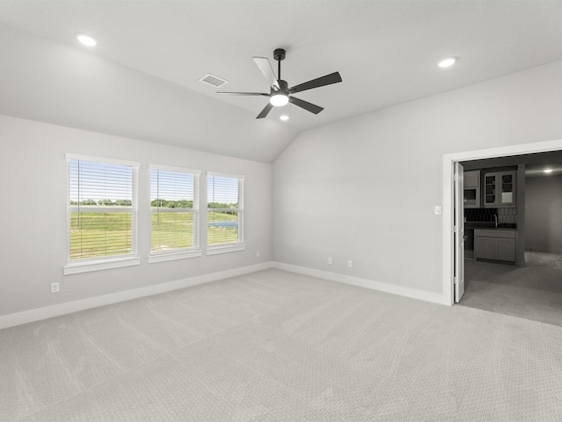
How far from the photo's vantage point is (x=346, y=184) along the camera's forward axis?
5191 millimetres

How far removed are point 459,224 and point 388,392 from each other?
120 inches

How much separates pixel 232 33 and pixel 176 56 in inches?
31.0

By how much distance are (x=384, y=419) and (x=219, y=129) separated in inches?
175

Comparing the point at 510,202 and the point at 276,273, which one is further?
the point at 510,202

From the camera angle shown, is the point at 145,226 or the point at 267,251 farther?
the point at 267,251

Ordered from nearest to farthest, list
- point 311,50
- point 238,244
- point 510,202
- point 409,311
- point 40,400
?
point 40,400
point 311,50
point 409,311
point 238,244
point 510,202

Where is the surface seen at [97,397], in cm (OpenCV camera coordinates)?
(-137, 139, 197)

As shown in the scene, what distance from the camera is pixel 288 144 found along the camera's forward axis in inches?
240

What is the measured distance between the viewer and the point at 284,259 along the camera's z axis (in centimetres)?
626

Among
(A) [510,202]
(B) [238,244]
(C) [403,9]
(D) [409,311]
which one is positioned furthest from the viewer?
(A) [510,202]

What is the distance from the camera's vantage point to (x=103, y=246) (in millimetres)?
3969

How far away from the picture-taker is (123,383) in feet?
7.00

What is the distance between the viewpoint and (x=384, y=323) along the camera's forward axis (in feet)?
11.1

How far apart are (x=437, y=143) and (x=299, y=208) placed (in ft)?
9.14

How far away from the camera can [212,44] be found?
2742mm

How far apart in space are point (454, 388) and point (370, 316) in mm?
1440

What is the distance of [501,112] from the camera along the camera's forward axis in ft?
11.8

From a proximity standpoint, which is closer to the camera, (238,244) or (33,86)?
(33,86)

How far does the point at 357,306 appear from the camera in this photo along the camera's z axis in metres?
3.94

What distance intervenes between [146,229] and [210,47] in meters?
2.95

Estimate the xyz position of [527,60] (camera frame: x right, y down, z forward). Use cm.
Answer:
(281, -171, 323)

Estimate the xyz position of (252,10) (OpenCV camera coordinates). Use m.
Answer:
(-0.24, -1.67, 2.27)
